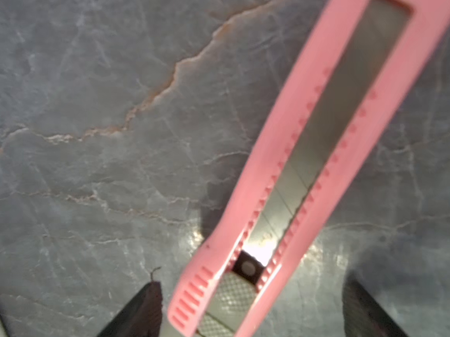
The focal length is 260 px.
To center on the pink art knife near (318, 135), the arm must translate right.
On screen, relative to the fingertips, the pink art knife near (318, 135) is higher.
